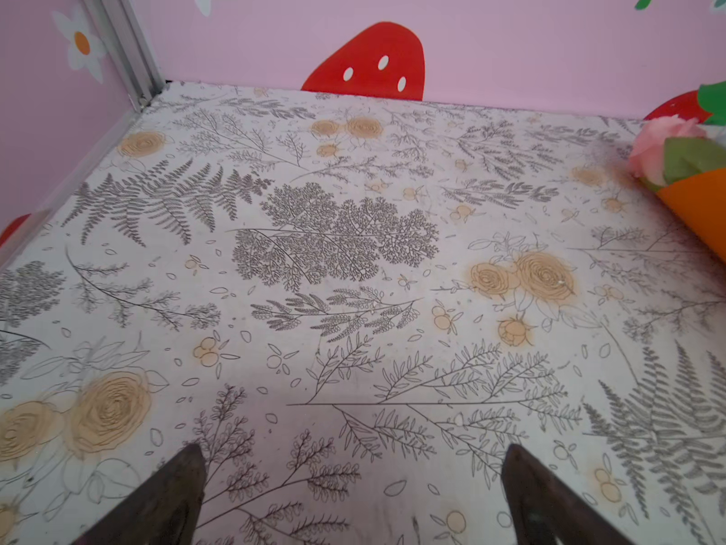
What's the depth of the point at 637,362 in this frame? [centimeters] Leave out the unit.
18.8

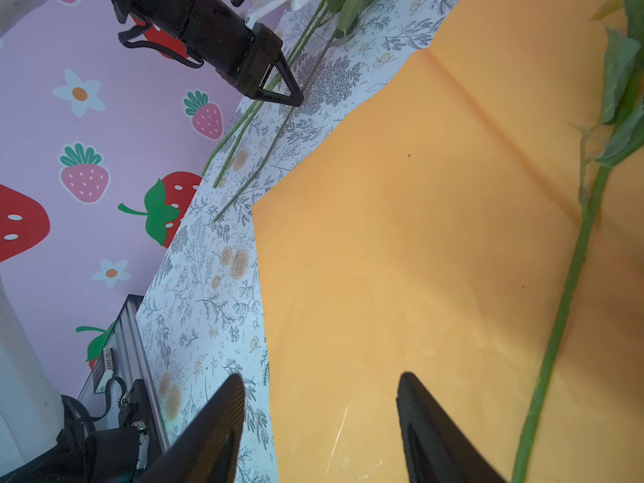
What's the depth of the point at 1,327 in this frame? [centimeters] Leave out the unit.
21.9

